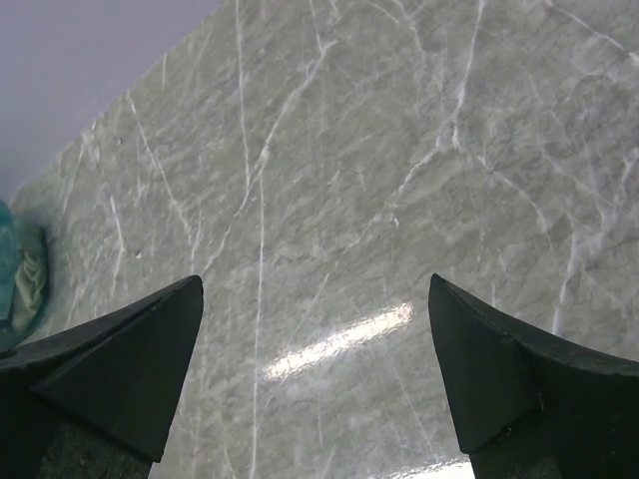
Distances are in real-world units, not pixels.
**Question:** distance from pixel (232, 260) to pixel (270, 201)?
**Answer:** Roughly 8.2 centimeters.

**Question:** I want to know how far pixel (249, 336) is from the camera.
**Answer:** Its depth is about 41.6 centimeters.

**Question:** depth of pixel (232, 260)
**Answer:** 44.9 centimeters from the camera.

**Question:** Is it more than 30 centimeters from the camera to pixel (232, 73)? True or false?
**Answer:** True

